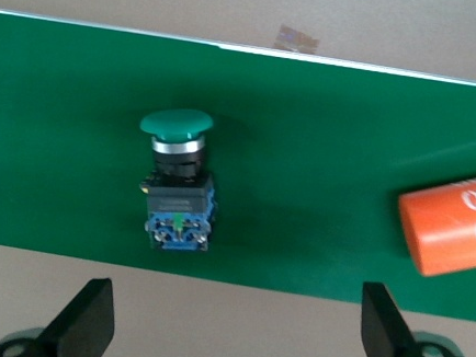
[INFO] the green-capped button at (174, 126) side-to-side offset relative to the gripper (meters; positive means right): -0.040
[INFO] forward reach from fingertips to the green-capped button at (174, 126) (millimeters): 75
